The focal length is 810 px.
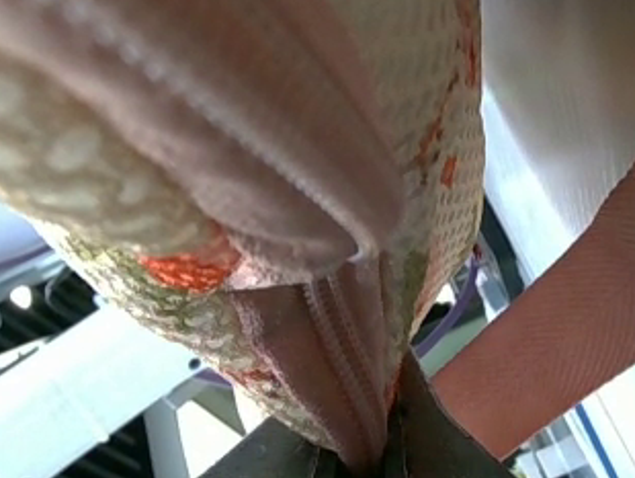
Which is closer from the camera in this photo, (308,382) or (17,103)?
(17,103)

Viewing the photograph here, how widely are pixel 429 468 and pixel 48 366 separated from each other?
0.365m

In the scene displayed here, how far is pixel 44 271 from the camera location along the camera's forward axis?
0.945 m

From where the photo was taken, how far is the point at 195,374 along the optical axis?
454mm

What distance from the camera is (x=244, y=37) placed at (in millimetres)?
64

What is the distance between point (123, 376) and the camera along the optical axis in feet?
1.407

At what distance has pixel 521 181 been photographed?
283 mm

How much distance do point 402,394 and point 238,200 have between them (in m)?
0.053

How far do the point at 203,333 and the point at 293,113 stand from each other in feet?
0.094

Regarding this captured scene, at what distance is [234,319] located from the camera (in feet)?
0.278

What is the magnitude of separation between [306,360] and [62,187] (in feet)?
0.113

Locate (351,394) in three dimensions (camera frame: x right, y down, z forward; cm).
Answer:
(0.4, 1.8, 9.4)

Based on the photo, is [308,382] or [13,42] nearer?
[13,42]

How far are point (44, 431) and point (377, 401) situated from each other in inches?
13.93

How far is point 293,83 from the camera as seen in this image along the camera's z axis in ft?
0.223

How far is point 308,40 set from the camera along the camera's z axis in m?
0.068

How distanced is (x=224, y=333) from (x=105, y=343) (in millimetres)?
356

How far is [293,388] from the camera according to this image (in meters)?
0.091

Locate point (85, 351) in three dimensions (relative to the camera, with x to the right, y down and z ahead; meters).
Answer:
(-0.115, 0.057, 0.422)

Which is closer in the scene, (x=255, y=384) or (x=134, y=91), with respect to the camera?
(x=134, y=91)

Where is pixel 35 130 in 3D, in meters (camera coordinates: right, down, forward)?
(-0.020, -0.008, 0.062)
